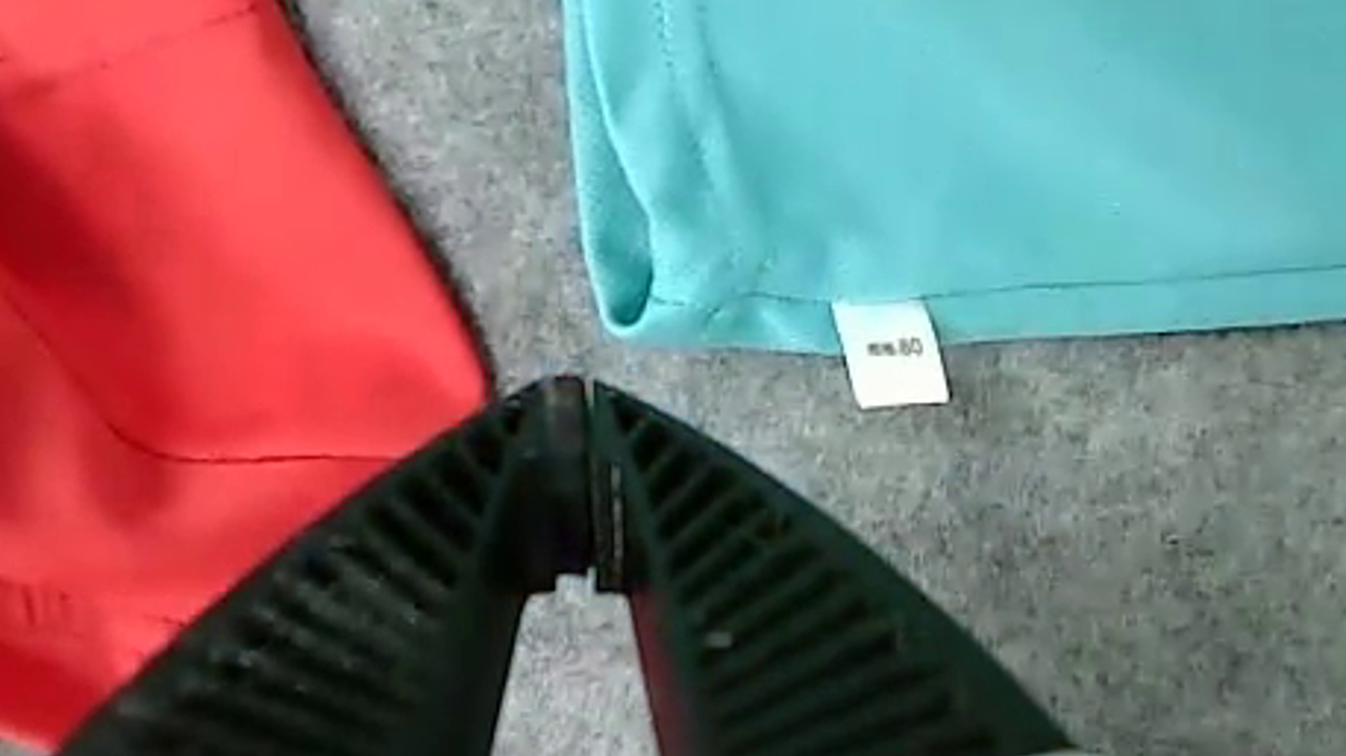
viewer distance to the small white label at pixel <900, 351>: 0.21 meters.
